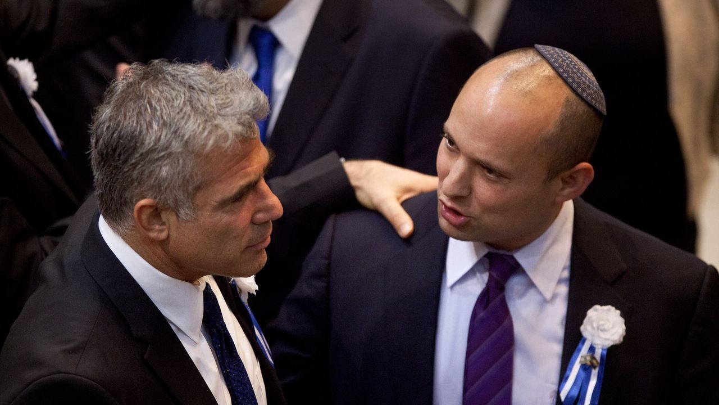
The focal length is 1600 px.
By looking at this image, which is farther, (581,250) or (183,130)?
(581,250)

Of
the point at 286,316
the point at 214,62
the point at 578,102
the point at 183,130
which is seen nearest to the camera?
the point at 183,130

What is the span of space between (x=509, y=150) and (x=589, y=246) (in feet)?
2.42

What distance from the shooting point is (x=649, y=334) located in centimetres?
450

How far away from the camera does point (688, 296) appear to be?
4547 millimetres

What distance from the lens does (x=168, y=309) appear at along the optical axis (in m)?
3.69

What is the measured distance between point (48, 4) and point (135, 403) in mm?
2517

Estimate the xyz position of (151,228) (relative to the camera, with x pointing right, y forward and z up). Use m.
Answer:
(-0.46, 3.54, -0.06)

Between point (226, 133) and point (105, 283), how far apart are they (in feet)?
1.43

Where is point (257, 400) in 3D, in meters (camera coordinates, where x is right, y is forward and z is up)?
(-0.26, 4.11, -0.51)

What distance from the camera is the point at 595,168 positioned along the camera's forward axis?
6.76 metres

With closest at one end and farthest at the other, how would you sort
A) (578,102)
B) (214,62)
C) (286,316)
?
(578,102)
(286,316)
(214,62)

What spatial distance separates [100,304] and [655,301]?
5.78 feet

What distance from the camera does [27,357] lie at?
3227 millimetres

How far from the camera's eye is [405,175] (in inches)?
208

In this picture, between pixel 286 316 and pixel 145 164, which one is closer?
pixel 145 164

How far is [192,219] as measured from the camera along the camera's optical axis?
356 centimetres

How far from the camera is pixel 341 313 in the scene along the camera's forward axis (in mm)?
4812

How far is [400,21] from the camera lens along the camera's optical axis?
236 inches

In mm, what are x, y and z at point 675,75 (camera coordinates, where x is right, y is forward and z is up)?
(1248, 6301, 503)

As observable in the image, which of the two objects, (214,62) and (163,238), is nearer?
(163,238)

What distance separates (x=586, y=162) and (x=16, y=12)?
2.15 m

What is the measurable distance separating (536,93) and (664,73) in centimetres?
251
